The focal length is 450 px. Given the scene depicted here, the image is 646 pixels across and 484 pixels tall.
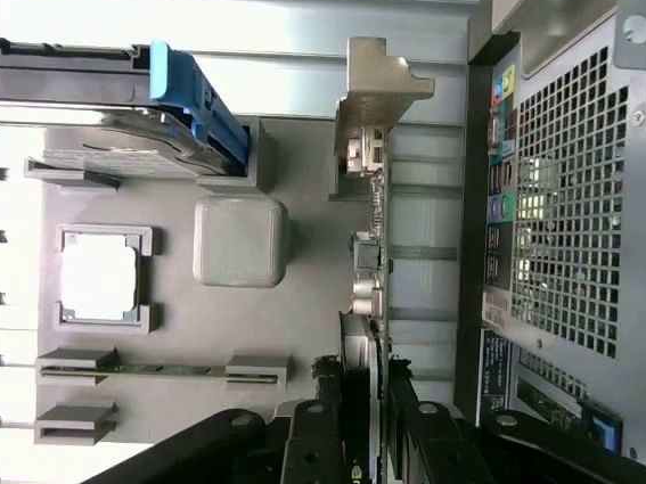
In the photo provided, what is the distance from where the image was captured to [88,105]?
0.131 m

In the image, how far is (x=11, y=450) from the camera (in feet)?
0.963

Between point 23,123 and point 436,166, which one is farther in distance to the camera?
point 436,166

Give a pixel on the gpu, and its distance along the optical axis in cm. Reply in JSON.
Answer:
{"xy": [366, 341], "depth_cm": 14.3}

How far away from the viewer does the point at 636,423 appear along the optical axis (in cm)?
13.2

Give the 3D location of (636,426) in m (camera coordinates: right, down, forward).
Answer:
(0.096, 0.056, 0.132)

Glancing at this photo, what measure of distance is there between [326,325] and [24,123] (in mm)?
192

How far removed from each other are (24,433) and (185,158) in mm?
231

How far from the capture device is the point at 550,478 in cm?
8.8

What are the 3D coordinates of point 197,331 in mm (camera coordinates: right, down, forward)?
(-78, 56, 281)

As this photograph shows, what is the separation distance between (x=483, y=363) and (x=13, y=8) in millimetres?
372

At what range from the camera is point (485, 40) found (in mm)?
244

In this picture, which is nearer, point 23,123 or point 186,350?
point 23,123

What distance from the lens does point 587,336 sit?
161 millimetres

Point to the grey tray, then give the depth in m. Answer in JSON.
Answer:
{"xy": [305, 317], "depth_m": 0.280}

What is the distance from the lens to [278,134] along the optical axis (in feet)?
0.922

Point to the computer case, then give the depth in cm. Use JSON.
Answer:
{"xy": [556, 249], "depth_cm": 18.6}

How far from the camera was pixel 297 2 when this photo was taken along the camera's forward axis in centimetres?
28.4

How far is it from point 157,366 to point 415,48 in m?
0.255

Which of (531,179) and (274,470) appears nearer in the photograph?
(274,470)
